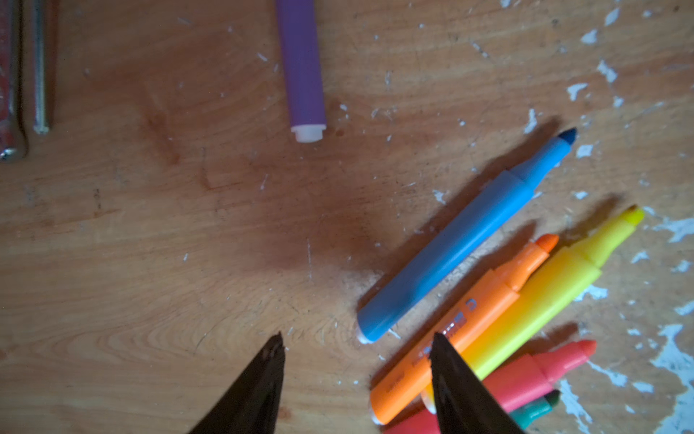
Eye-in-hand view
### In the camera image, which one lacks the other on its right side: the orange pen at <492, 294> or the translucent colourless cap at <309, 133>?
The orange pen

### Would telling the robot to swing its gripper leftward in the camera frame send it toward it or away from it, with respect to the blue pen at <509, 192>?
Away from it

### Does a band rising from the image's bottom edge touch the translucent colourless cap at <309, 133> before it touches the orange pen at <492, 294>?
No

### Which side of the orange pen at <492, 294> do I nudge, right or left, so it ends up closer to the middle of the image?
Right

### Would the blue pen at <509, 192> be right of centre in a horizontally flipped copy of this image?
No

